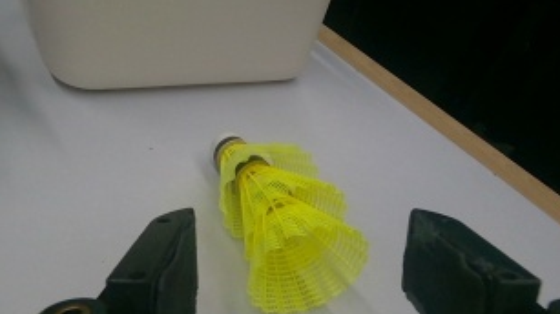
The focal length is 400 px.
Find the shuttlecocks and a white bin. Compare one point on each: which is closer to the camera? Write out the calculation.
Shuttlecocks: pixel (283, 227), depth: about 19.5 cm
White bin: pixel (174, 35), depth: about 30.3 cm
Compare the depths: 19.5 < 30.3
Closer: shuttlecocks
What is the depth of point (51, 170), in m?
0.244
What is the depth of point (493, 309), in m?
0.070
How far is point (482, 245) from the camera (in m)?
0.081
